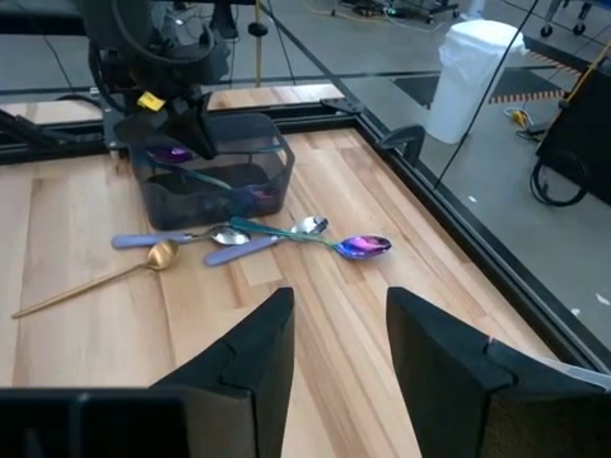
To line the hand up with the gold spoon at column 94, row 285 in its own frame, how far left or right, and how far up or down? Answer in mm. left: 247 millimeters, down: 159 millimeters
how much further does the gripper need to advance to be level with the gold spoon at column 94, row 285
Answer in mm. 306 millimeters
